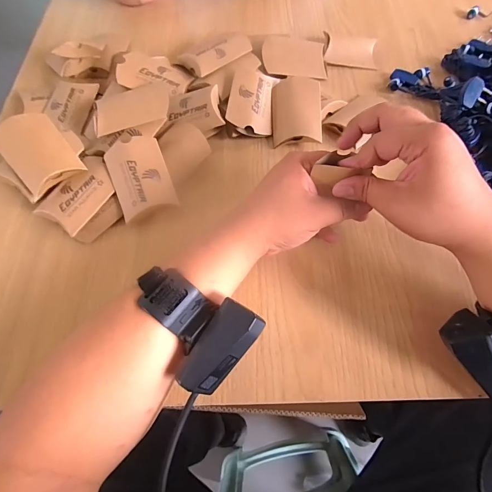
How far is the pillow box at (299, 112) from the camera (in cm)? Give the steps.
Endpoints: (296, 76), (296, 141)
Real size ≈ 7.8 cm
Apparent size = 141 - 76 = 65 px
Focal length ≈ 310 px
Distance from the camera = focal length · real size / apparent size = 310 · 7.8 / 65 = 37.2 cm
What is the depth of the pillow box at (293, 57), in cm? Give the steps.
Endpoints: (261, 53), (324, 60)
Real size ≈ 8.4 cm
Apparent size = √((324 - 261)² + (60 - 53)²) = 63 px
Distance from the camera = focal length · real size / apparent size = 310 · 8.4 / 63 = 41.3 cm
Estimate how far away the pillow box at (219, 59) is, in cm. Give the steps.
Endpoints: (180, 65), (249, 38)
Real size ≈ 9.4 cm
Apparent size = √((249 - 180)² + (65 - 38)²) = 74 px
Distance from the camera = focal length · real size / apparent size = 310 · 9.4 / 74 = 39.4 cm
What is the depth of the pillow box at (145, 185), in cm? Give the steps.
Endpoints: (117, 141), (143, 215)
Real size ≈ 8.3 cm
Apparent size = √((143 - 117)² + (215 - 141)²) = 78 px
Distance from the camera = focal length · real size / apparent size = 310 · 8.3 / 78 = 33.0 cm
